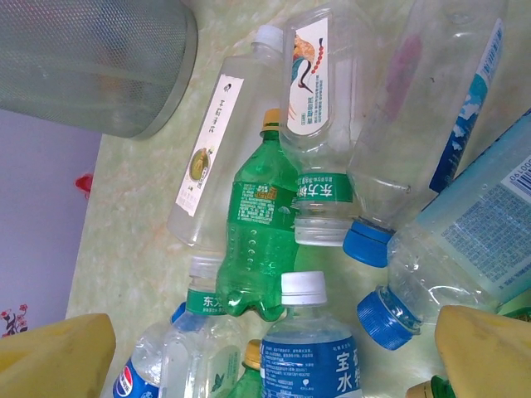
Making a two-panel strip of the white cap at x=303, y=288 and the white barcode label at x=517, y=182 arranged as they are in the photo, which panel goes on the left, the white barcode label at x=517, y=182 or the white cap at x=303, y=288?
The white cap

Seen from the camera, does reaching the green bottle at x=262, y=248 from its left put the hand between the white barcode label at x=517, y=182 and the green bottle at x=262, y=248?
No

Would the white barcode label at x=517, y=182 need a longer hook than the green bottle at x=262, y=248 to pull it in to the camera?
No

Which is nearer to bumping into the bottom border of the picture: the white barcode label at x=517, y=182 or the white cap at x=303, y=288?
The white cap

